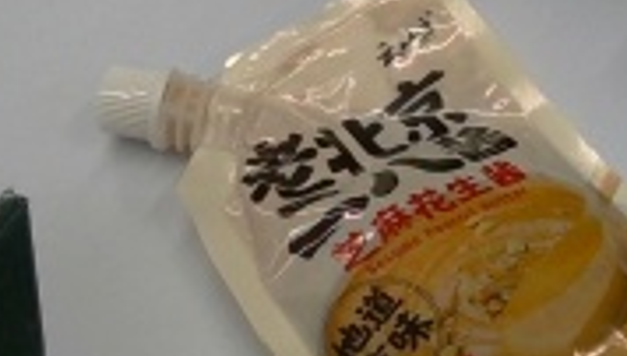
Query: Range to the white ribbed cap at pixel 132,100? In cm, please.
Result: 18.8
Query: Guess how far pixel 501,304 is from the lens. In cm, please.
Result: 14.3
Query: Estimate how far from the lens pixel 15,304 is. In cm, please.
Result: 8.9
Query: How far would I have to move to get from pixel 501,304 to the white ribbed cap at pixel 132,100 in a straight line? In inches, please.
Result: 4.0
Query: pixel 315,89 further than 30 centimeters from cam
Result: Nope.
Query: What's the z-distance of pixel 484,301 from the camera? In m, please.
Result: 0.144
